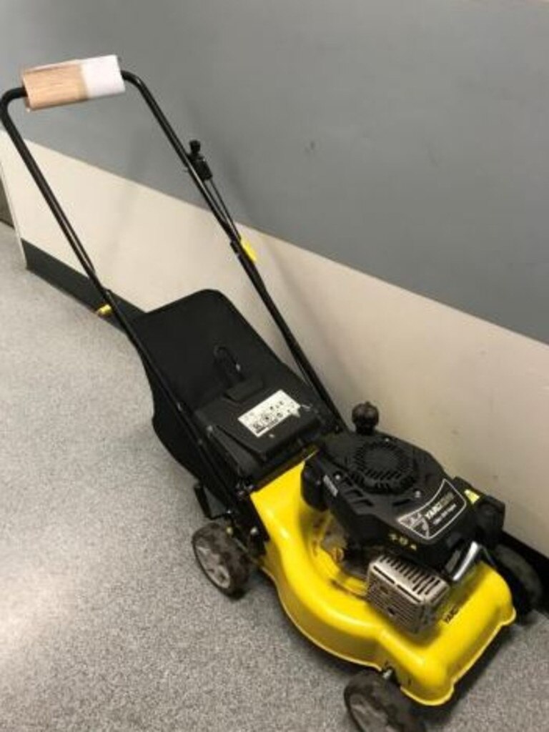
Figure out the length of the paper tag on handle at (x=72, y=81). No need to be exact. Answer: 0.2 m.
Based on this photo, what's the distance between the paper tag on handle at (x=72, y=81) and the yellow mower deck at (x=358, y=620)? No need to be exact. Answer: 1.1 m.
Give me the range from the camera to the black engine cover at (x=398, y=499). No need to be exact. Answer: 1.7 m.
Kindly provide the distance between the black engine cover at (x=398, y=499) and the black tubular handle bar at (x=236, y=244). No need to be exact. Answer: 0.6 m.
checking depth order, the yellow mower deck at (x=358, y=620) or the black tubular handle bar at (x=236, y=244) nearer the camera? Answer: The yellow mower deck.
